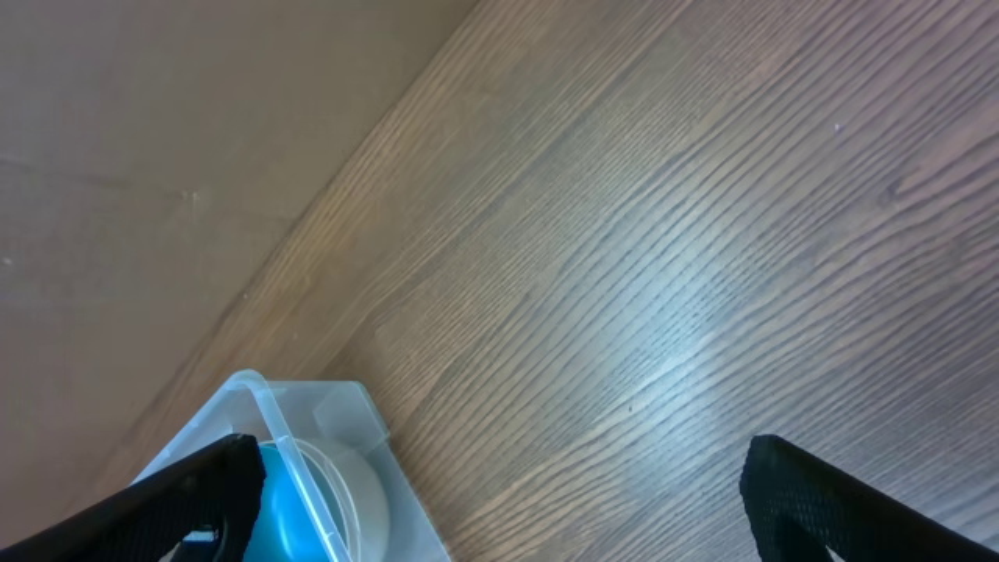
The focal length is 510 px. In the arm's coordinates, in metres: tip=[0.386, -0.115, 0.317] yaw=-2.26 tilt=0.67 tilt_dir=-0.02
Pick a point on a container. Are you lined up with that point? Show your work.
Container: at (317, 416)
Where the gripper would land, going straight down: (682, 356)
Gap right in the image ≈ -0.333 m
Gap up in the image ≈ -0.069 m
Image right, in the arm's axes = (cos(yaw), sin(yaw)) = (cos(-2.26), sin(-2.26)) = (-0.636, -0.772)
Image up, in the arm's axes = (-sin(yaw), cos(yaw)) = (0.772, -0.636)
Move = gap right × image right + gap up × image up = -0.333 × (-0.636, -0.772) + (-0.069) × (0.772, -0.636) = (0.159, 0.301) m
New position = tip + move = (0.386, -0.115) + (0.159, 0.301) = (0.545, 0.186) m
Distance to move = √(0.159² + 0.301²) = 0.340 m
Lined up (within 0.02 m)? 0.340 ≥ 0.02, so no
